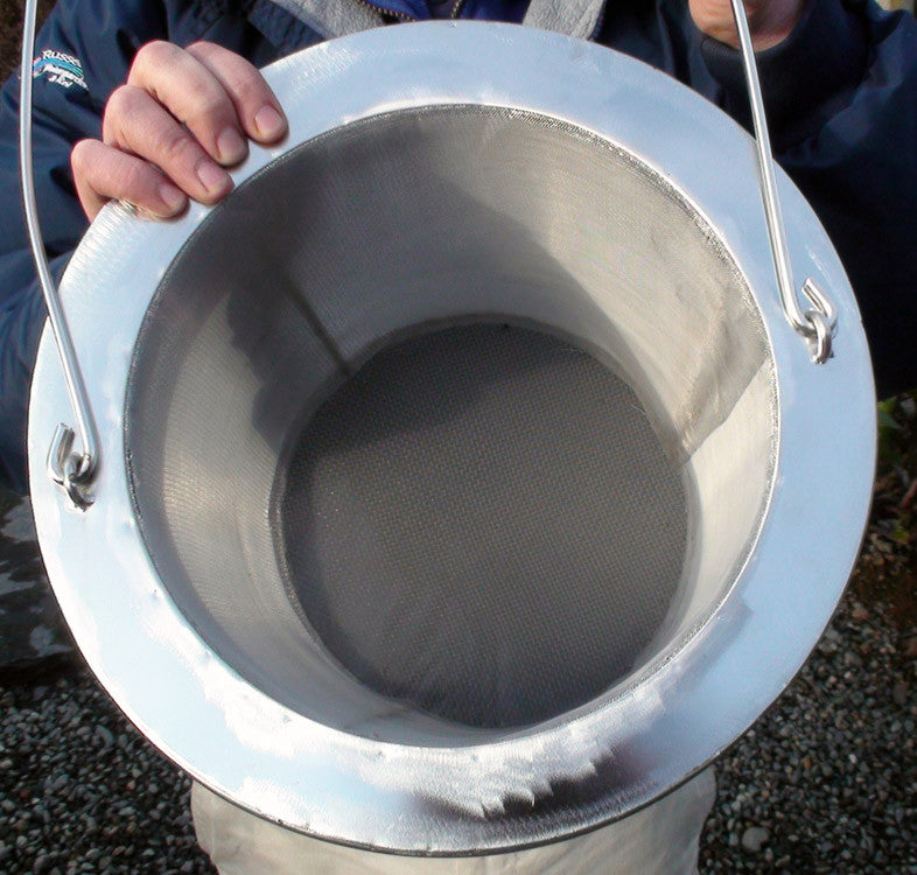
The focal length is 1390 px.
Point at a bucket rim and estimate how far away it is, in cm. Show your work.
Pixel: (601, 728)
Endpoints: (222, 792), (747, 139)
Apparent size = sqrt((747 - 222)**2 + (792 - 139)**2) = 838 px
Real size ~ 30.9 cm
Depth = focal length * real size / apparent size = 1390 * 30.9 / 838 = 51.3 cm
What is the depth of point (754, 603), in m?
0.50
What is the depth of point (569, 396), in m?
0.67
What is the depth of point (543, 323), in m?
0.69
